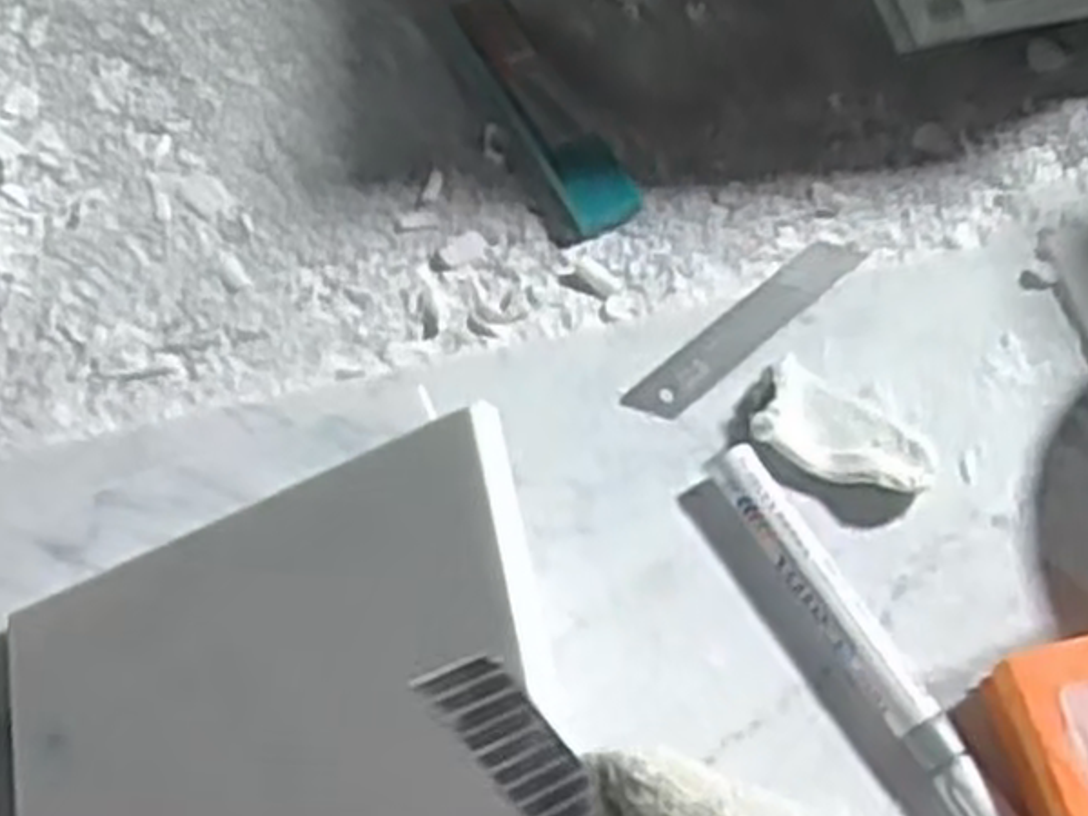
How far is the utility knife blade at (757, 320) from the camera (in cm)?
49.1
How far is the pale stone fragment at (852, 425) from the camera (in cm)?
46.1
